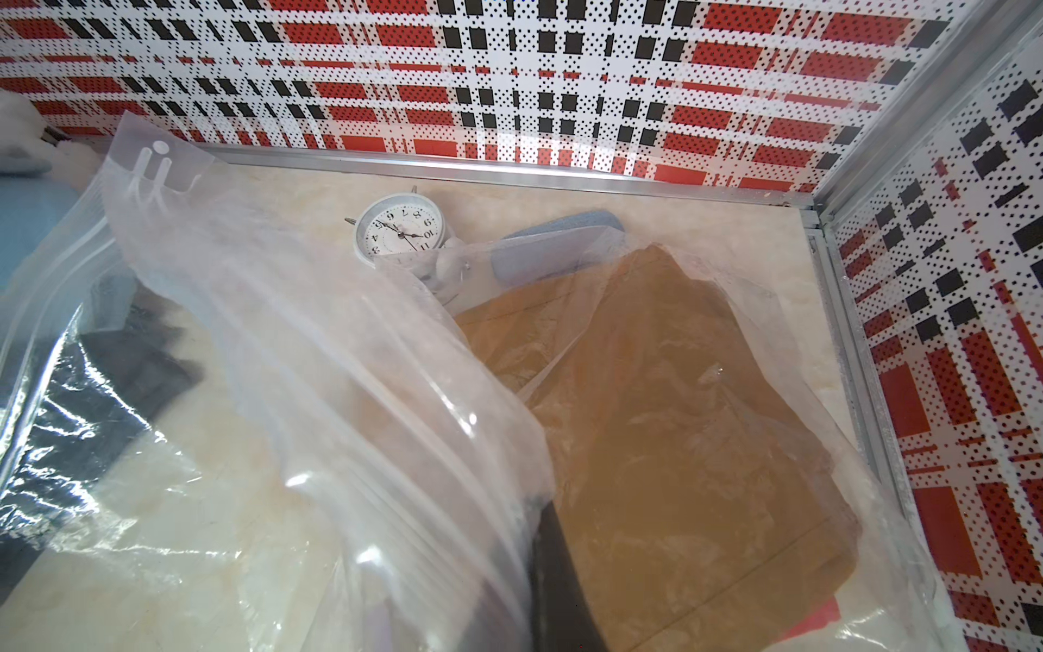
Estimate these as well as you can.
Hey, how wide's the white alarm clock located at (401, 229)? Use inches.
4.0 in
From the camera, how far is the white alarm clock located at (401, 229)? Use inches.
16.8 in
